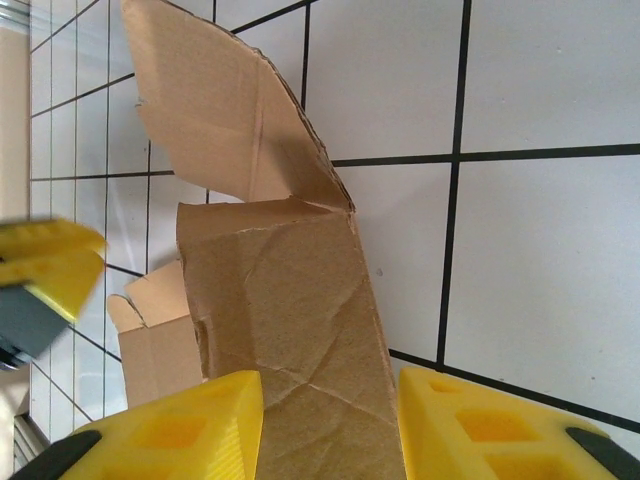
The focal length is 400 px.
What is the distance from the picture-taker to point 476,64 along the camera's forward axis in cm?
17.6

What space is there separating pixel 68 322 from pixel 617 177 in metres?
0.28

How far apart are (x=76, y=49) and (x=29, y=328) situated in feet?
1.39

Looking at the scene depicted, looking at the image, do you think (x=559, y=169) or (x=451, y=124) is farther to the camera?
(x=451, y=124)

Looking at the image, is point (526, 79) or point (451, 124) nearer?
point (526, 79)

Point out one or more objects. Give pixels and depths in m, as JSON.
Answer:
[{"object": "crumpled cardboard panel", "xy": [280, 290], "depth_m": 0.122}]

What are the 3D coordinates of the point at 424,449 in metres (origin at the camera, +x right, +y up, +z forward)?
(0.019, -0.036, 0.070)

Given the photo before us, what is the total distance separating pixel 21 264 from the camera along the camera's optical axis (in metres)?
0.22

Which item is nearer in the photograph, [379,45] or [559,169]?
[559,169]

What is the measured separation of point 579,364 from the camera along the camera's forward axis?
0.15 meters

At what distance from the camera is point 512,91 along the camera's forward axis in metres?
0.17

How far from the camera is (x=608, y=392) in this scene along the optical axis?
5.79 inches

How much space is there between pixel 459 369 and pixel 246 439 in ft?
0.44

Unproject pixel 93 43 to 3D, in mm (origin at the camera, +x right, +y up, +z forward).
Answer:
(-265, 235, 459)

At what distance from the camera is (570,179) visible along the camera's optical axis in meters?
0.15

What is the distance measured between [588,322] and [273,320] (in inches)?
4.78

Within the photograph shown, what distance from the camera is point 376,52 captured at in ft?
0.69

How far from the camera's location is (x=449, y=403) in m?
0.07
